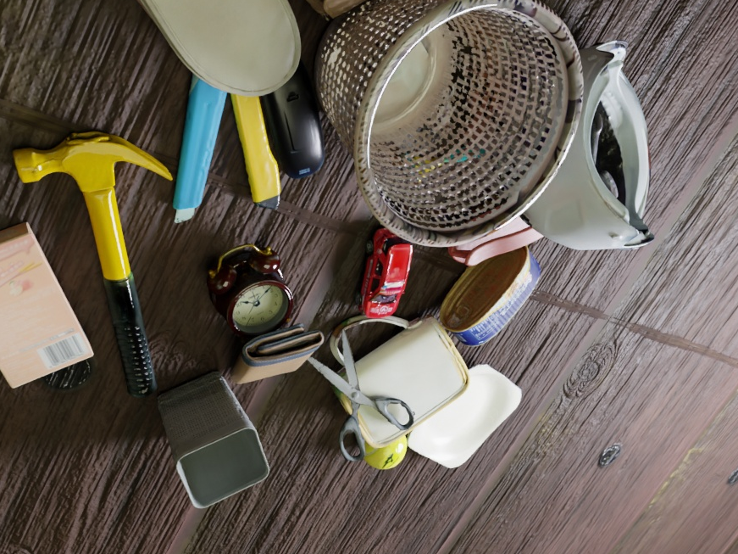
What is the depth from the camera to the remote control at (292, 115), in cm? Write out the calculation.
Edges: (284, 83), (307, 176)
Physical size across the line of sight ≈ 9.5 cm
Size in the image = √((307 - 284)² + (176 - 83)²) = 96 px
Focal length ≈ 780 px
Depth = focal length × physical size / size in the image = 780 × 9.5 / 96 = 77.2 cm
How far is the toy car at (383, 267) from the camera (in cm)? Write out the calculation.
Edges: (388, 230), (368, 318)
Physical size across the line of sight ≈ 10.7 cm
Size in the image = √((388 - 368)² + (318 - 230)²) = 90 px
Depth = focal length × physical size / size in the image = 780 × 10.7 / 90 = 92.7 cm
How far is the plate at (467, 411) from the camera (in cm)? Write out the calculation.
Edges: (504, 375), (428, 458)
Physical size across the line of sight ≈ 16.4 cm
Size in the image = √((504 - 428)² + (458 - 375)²) = 113 px
Depth = focal length × physical size / size in the image = 780 × 16.4 / 113 = 113.2 cm
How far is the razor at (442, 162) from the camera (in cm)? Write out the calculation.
Edges: (394, 162), (497, 157)
Physical size across the line of sight ≈ 11.8 cm
Size in the image = √((497 - 394)² + (162 - 157)²) = 103 px
Depth = focal length × physical size / size in the image = 780 × 11.8 / 103 = 89.4 cm
